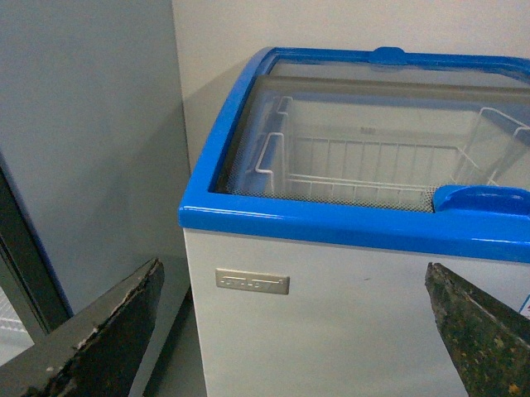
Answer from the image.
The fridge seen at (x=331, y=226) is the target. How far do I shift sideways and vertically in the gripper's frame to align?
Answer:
4.5 centimeters to the right, 8.0 centimeters down
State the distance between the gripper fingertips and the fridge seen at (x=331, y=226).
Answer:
17.2 centimeters
